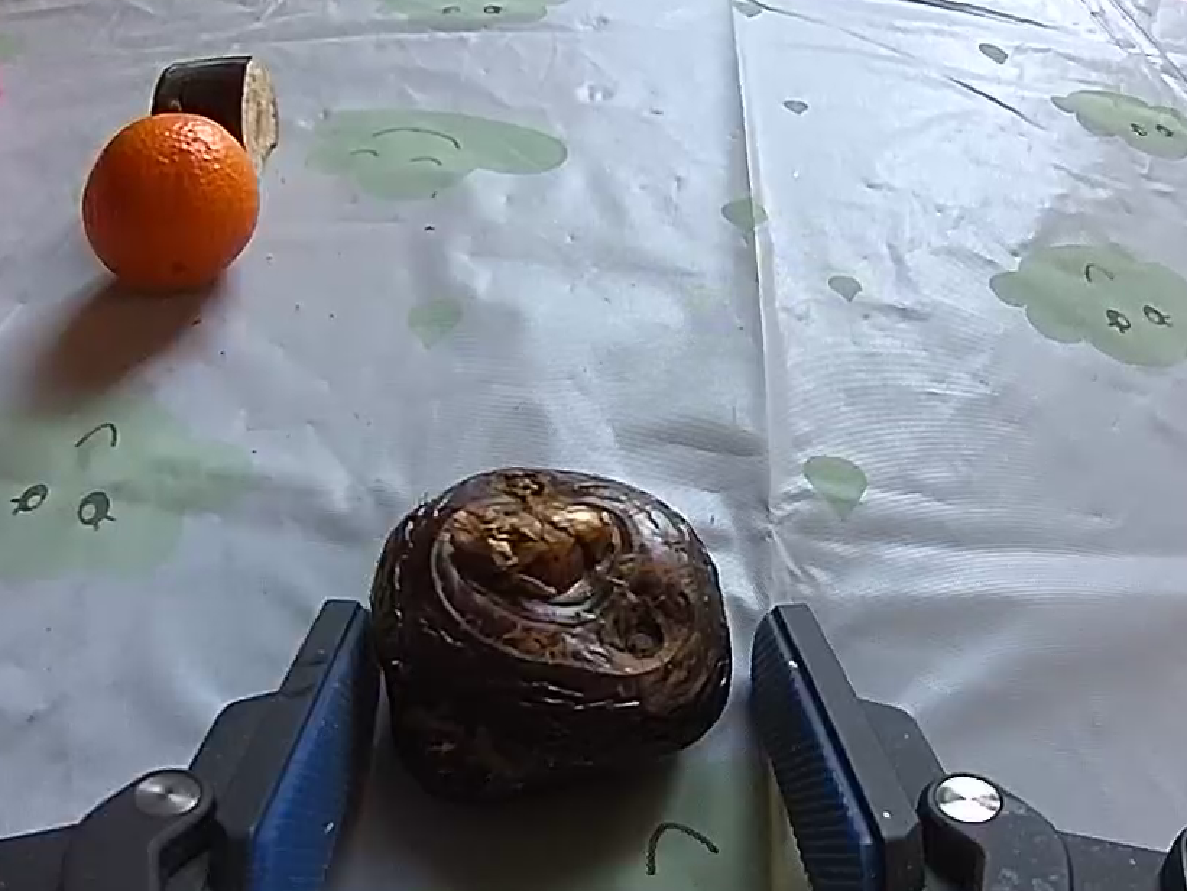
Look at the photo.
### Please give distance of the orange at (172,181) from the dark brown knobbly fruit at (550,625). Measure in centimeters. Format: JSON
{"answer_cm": 12.0}

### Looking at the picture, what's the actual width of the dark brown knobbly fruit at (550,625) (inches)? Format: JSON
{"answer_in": 1.7}

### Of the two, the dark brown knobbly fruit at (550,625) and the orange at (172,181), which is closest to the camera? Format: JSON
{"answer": "dark brown knobbly fruit"}

